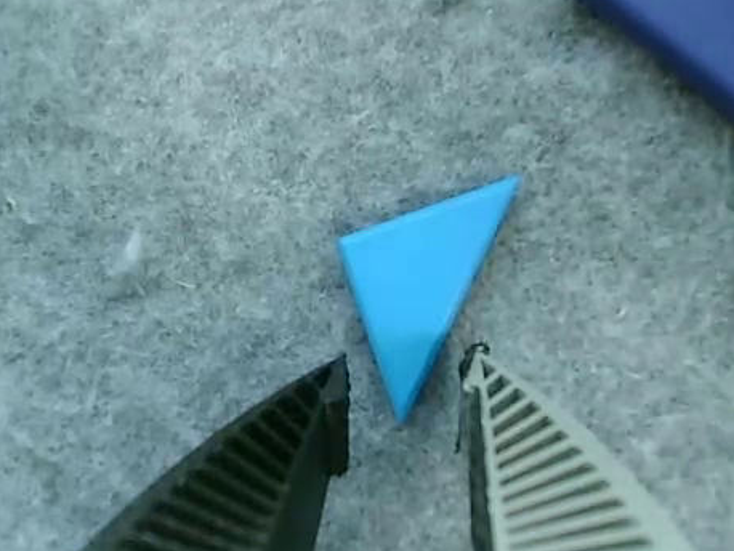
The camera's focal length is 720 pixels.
depth from camera for the light blue triangle near (420, 284)
12.8 cm
distance from camera to the spot at (106, 284)?
14.4 cm
Tell me whether the spot at (254, 446) is closer to the camera than the spot at (465, 357). Yes or no?
Yes
Guess how far the spot at (125, 40) is from the lens.
14.8 cm
